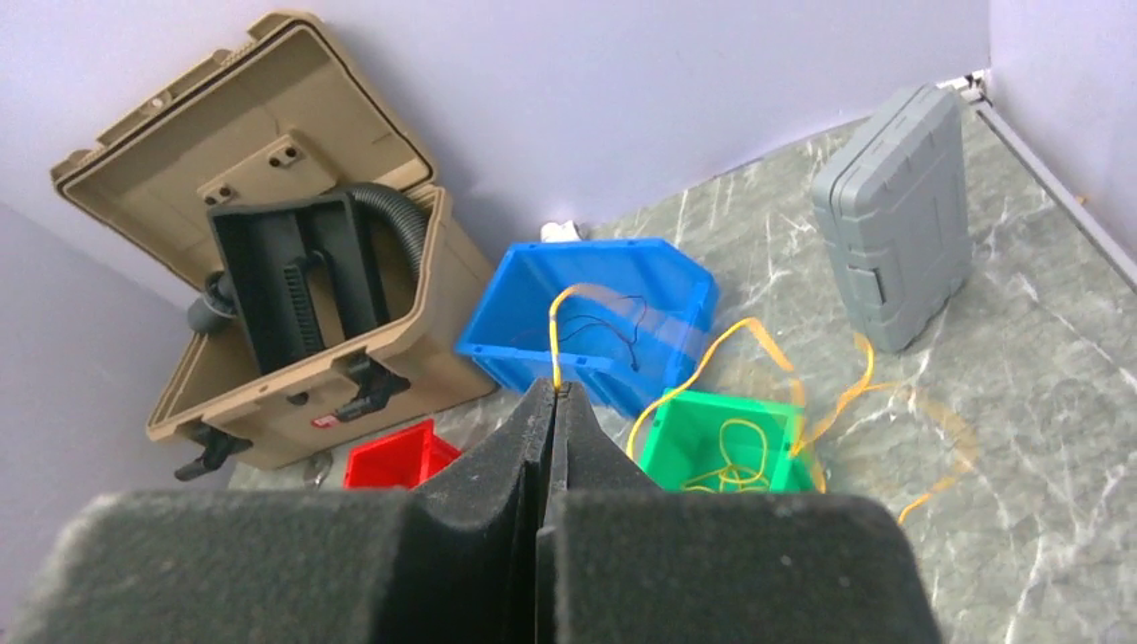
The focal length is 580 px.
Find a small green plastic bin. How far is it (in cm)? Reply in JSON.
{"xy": [680, 456], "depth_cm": 51.9}
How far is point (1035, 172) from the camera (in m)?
0.570
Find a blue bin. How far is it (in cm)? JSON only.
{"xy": [637, 267], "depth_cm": 62.3}
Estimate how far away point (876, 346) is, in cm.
51.4
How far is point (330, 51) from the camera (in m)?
0.616
